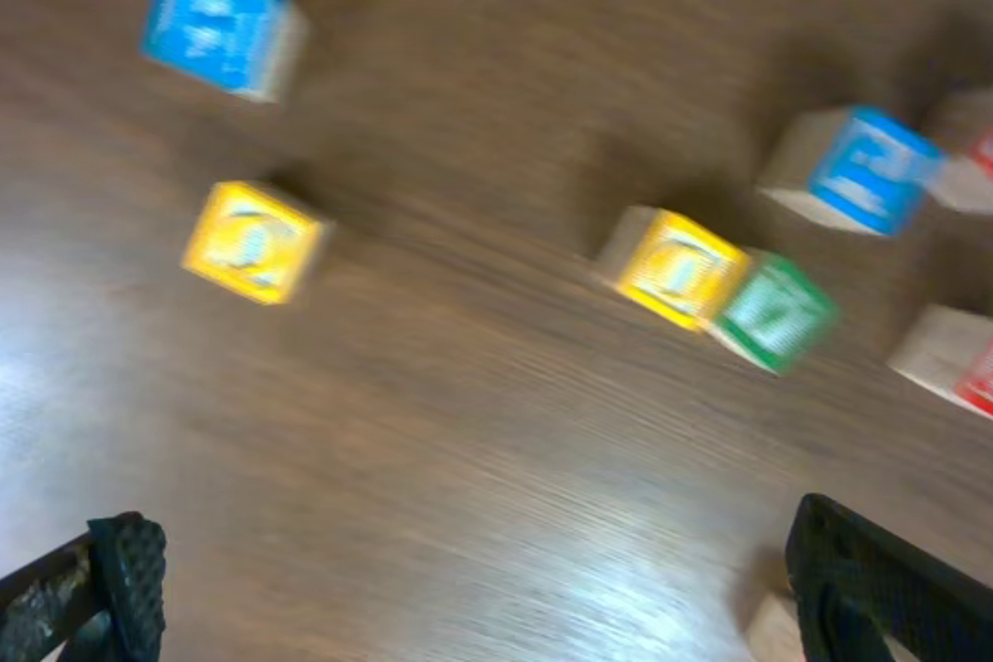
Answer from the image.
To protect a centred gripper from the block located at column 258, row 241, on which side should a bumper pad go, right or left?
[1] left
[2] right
[1]

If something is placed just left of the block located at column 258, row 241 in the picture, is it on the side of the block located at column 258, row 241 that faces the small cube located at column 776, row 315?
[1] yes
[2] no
[2]

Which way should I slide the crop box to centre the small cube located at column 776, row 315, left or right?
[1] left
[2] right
[2]

